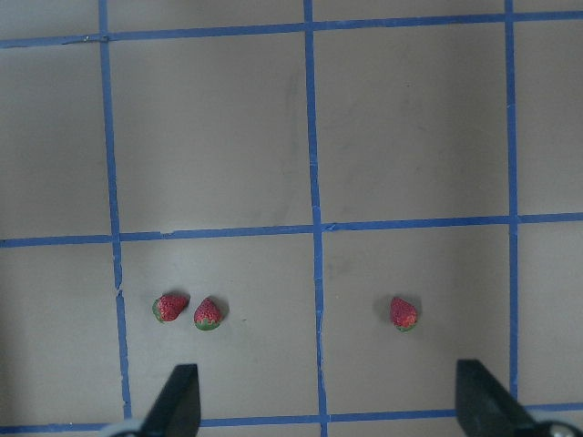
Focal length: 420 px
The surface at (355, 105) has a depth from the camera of 0.50 m.
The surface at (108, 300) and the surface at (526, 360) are 0.52 m apart.
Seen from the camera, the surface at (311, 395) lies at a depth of 0.52 m.
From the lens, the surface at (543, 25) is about 0.49 m away.
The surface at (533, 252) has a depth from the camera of 0.51 m.
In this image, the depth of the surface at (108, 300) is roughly 0.52 m.
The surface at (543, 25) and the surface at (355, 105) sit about 0.24 m from each other.
